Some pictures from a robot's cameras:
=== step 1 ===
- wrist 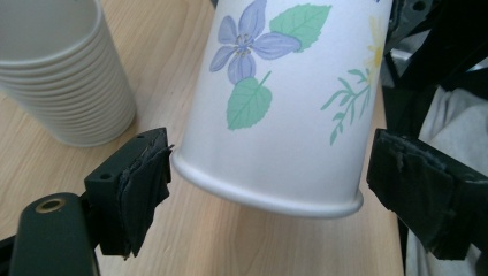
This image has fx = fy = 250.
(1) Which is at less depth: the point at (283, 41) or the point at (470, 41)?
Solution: The point at (283, 41)
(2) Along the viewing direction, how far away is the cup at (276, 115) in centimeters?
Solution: Approximately 7.1 cm
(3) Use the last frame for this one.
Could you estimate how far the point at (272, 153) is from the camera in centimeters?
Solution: Approximately 7.1 cm
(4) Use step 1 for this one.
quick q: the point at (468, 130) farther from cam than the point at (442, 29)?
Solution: No
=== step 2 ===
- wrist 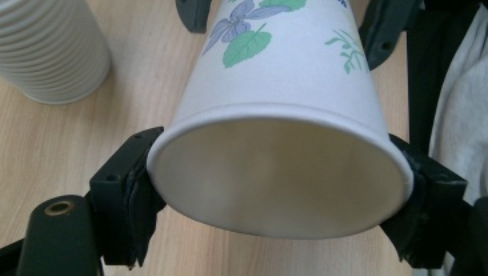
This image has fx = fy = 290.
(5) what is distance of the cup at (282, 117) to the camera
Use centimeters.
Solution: Approximately 5.7 cm
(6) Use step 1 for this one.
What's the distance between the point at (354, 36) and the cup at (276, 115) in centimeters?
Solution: Approximately 3.2 cm
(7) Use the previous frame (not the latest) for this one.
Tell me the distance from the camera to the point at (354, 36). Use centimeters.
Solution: Approximately 7.1 cm
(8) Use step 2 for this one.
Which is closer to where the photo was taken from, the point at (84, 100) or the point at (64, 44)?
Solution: The point at (64, 44)
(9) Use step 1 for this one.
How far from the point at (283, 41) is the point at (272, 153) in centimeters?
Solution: Approximately 3.2 cm
